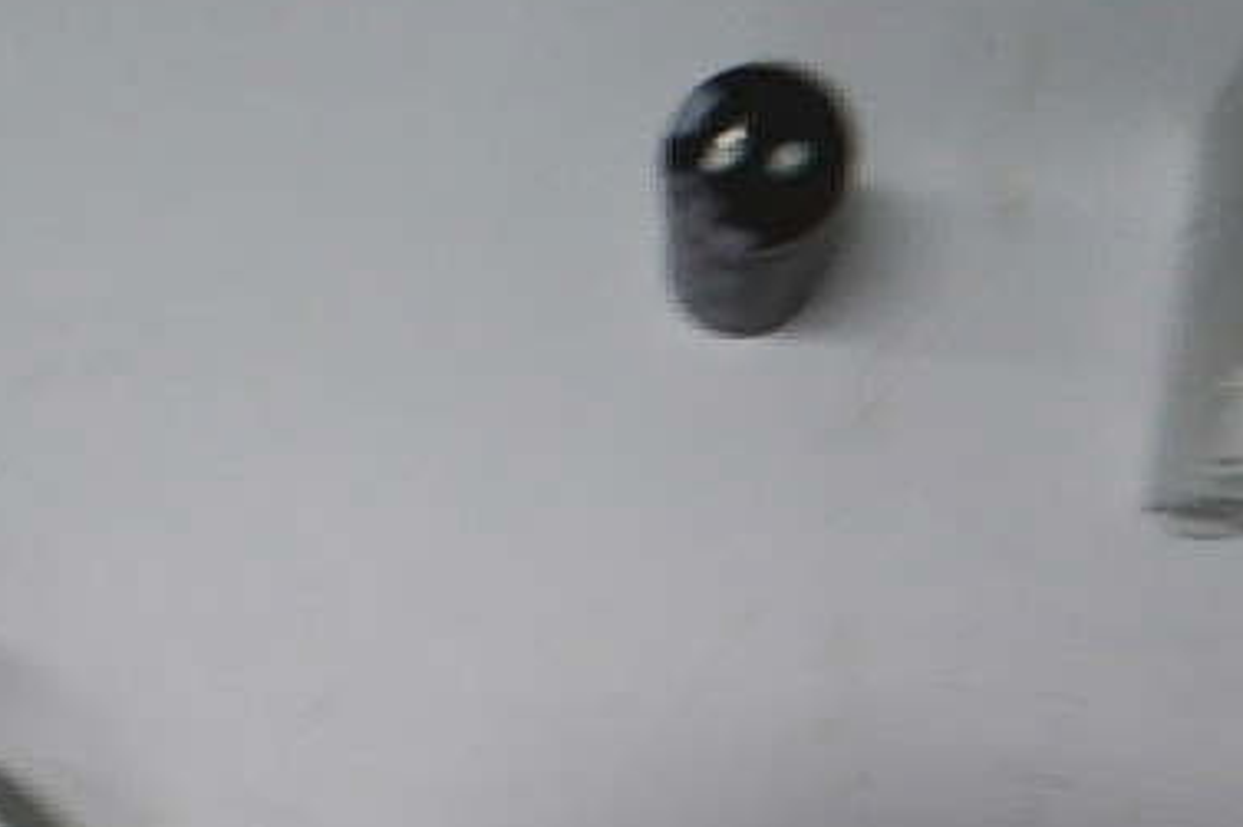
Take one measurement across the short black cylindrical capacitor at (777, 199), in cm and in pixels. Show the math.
Physical size ~ 2.8 cm
Edge pixels: (667, 199), (845, 199)
Size in the image = 845 - 667 = 178 px
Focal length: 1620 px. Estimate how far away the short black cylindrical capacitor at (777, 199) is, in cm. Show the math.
Depth = focal length * physical size / size in the image = 1620 * 2.8 / 178 = 25.5 cm
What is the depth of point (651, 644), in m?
0.290
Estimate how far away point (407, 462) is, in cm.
29.7
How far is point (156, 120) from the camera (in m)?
0.310
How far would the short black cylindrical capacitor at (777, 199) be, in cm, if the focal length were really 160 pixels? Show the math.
Depth = focal length * physical size / size in the image = 160 * 2.8 / 178 = 2.5 cm
